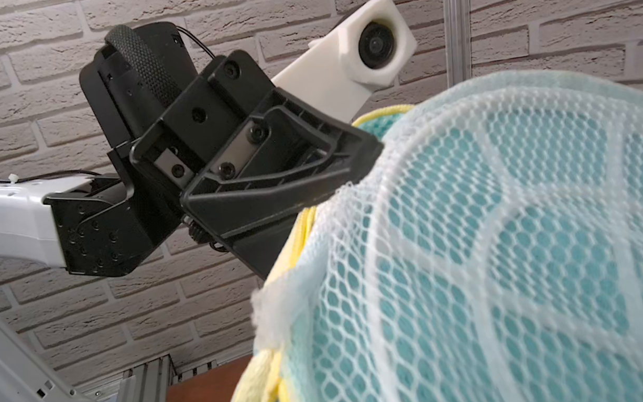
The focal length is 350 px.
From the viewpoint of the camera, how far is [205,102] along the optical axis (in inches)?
6.04

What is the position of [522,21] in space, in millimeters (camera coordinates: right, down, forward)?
(347, -290, 660)

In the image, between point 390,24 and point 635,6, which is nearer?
point 390,24

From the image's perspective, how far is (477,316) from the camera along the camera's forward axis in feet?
0.224

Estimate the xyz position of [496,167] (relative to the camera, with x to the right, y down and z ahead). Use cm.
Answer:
(4.3, -0.7, 9.1)

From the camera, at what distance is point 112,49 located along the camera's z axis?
0.171m

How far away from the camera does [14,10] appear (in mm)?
506

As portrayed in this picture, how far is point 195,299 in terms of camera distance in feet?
2.228

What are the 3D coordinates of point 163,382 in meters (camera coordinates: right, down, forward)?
(-0.288, 0.309, 0.607)

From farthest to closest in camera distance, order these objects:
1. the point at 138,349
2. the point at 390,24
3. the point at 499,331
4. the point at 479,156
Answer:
the point at 138,349
the point at 390,24
the point at 479,156
the point at 499,331

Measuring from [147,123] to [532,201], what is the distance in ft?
0.524

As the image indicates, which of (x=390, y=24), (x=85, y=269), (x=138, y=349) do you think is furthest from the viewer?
(x=138, y=349)

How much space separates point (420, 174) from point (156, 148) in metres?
0.115

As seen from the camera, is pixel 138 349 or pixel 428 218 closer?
pixel 428 218

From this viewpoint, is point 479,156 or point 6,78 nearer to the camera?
point 479,156

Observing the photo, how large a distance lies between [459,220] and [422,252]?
0.013m

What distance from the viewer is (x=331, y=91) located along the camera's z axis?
0.640ft

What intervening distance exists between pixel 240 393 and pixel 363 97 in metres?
0.165

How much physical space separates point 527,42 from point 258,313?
0.747 metres

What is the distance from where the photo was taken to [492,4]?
2.324 ft

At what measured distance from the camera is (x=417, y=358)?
6.4 centimetres

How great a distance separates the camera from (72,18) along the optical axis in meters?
0.534

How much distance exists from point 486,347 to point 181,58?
0.564 ft
